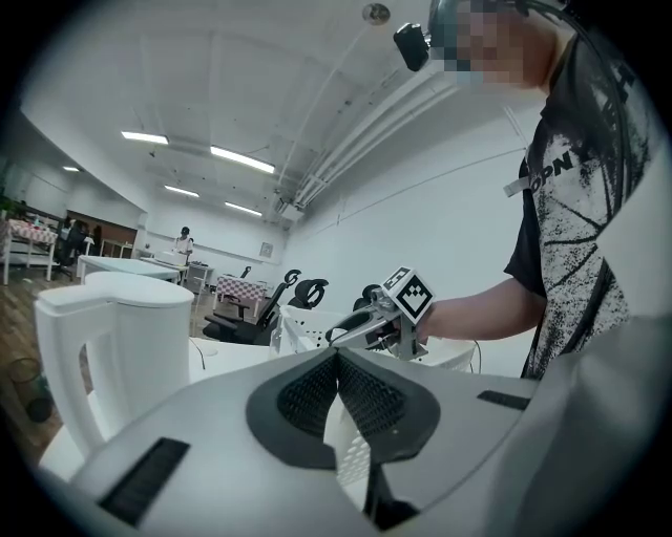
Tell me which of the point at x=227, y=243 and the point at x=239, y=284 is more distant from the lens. point at x=227, y=243
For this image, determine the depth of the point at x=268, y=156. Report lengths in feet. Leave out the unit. 10.1
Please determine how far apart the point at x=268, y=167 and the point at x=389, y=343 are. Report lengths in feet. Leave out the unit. 10.5
